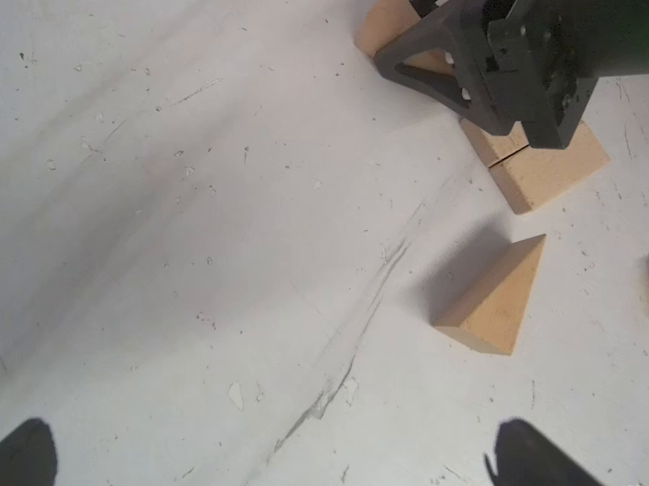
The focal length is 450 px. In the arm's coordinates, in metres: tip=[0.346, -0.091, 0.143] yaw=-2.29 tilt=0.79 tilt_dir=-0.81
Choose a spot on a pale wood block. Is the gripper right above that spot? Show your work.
Pale wood block: at (483, 318)
Going straight down, the gripper lands at: (256, 393)
Error right in the image: about 0.103 m
Error up in the image: about 0.030 m
Image right, in the arm's axes = (cos(yaw), sin(yaw)) = (cos(-2.29), sin(-2.29)) = (-0.659, -0.752)
Image up, in the arm's axes = (-sin(yaw), cos(yaw)) = (0.752, -0.659)
Move = error right * image right + error up * image up = 0.103 * (-0.659, -0.752) + 0.030 * (0.752, -0.659) = (-0.045, -0.097) m
New position = tip + move = (0.346, -0.091) + (-0.045, -0.097) = (0.301, -0.188) m
Distance to move = sqrt((-0.045)^2 + (-0.097)^2) = 0.107 m
Lined up (within 0.02 m)? 0.107 >= 0.02, so no
